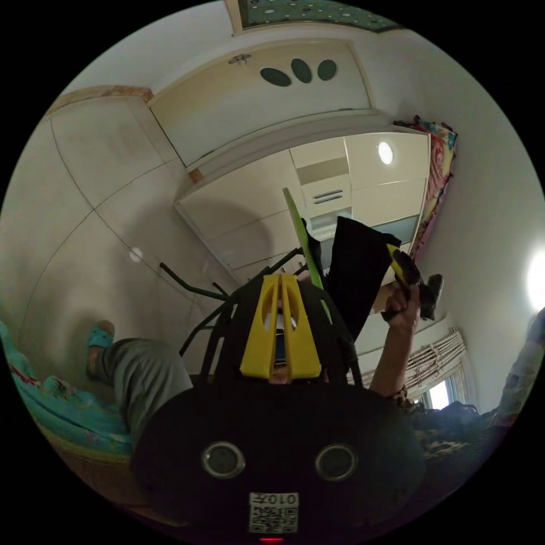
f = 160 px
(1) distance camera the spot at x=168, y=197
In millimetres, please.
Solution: Roughly 1299 mm.
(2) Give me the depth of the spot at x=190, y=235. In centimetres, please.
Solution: Roughly 161.2 cm.
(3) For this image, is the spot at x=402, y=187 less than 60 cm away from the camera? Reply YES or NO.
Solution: NO.
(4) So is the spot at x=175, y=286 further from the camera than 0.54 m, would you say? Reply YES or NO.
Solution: YES.
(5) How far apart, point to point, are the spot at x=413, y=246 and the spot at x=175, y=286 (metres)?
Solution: Roughly 3.558 m.
